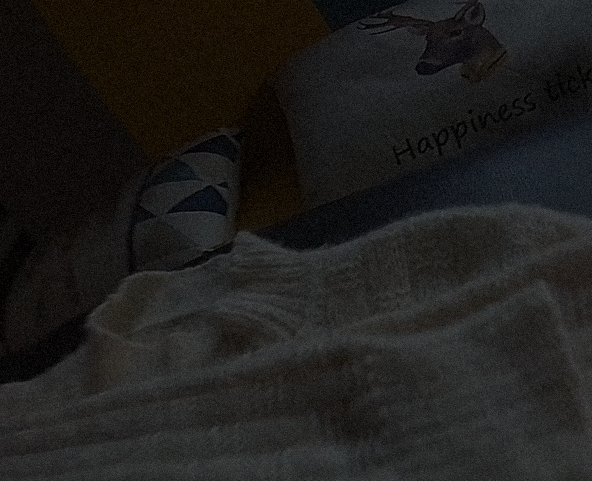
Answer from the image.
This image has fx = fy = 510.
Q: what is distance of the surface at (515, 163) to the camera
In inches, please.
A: Roughly 8.4 inches.
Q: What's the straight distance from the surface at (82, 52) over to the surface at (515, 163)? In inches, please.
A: Roughly 30.1 inches.
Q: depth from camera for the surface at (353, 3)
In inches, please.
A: Roughly 27.2 inches.
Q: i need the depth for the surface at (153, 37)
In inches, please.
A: Roughly 29.4 inches.
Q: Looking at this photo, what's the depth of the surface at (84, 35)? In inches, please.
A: Roughly 29.5 inches.
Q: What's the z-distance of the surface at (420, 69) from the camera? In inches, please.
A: Roughly 20.2 inches.
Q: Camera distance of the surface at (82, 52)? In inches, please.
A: Roughly 30.2 inches.
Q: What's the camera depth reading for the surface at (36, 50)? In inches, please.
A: Roughly 30.2 inches.
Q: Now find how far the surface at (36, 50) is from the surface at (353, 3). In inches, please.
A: Roughly 20.7 inches.
